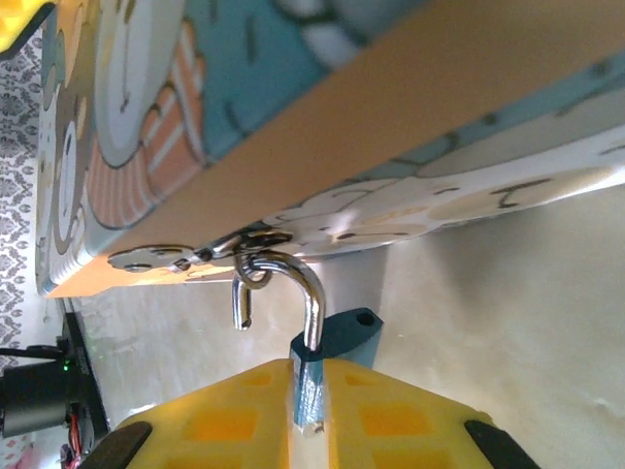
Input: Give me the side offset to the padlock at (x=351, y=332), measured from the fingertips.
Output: right 11 millimeters
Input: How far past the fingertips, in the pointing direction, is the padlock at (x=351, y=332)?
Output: 12 millimeters
